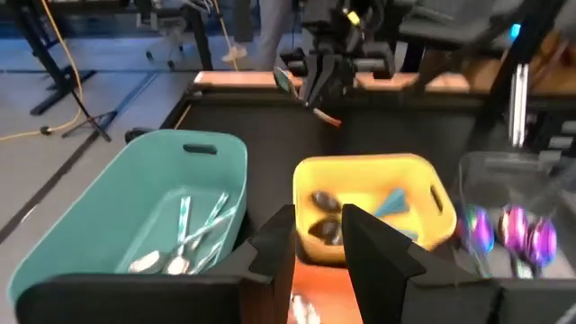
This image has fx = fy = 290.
Operator: How do I reposition the tool tip sideways and up or down so it's aimed at the teal tint at pixel 117,225?
Robot: The move is 26.2 centimetres to the left and 17.0 centimetres down.
Operator: what's the forward distance to the teal tint at pixel 117,225 from the fingertips along the tool axis
Robot: About 26.6 centimetres along the axis.
Operator: In this picture, the yellow plastic bin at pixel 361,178 is left of the gripper or right?
Robot: Right, that's it.
